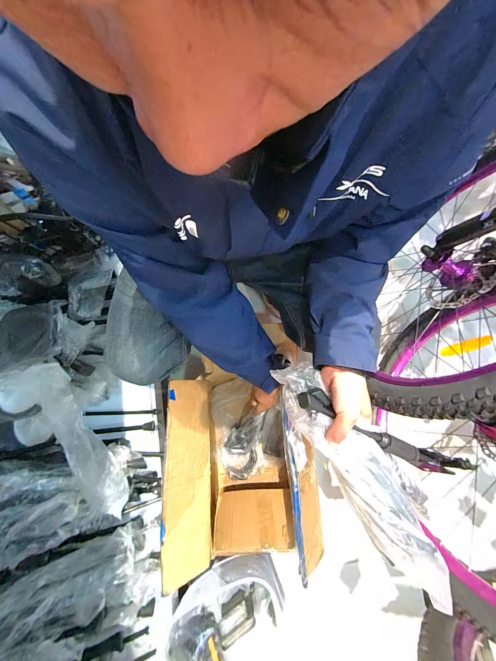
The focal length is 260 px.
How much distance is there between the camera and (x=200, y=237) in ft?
0.888

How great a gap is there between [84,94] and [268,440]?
2.315 feet

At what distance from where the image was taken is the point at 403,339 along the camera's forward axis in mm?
746

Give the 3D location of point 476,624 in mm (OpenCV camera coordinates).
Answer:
(352, 453, 393)

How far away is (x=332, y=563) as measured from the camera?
0.682 metres

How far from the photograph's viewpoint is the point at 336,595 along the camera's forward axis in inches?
26.06

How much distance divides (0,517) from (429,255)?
986mm

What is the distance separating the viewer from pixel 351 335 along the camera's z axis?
1.223ft

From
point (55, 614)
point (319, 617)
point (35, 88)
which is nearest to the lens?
point (35, 88)

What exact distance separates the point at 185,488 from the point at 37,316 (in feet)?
1.549

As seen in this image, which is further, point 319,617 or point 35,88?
point 319,617

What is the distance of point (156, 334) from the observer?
0.467 metres

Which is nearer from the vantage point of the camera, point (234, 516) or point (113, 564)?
point (113, 564)

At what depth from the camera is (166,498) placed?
1.650 feet

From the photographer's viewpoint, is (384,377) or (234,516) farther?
(234,516)

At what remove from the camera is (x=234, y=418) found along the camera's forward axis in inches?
30.11

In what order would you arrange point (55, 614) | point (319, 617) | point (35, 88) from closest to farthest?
point (35, 88)
point (55, 614)
point (319, 617)

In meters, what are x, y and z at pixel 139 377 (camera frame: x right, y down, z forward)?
(-0.197, 0.084, 0.462)

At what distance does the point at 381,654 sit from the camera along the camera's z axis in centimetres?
61.8

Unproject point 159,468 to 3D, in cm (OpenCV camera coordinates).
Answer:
(-20.3, 31.8, 58.8)

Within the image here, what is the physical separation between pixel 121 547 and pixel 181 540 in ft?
0.359

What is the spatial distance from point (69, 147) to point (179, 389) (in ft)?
1.514

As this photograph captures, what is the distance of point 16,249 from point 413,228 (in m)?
0.792
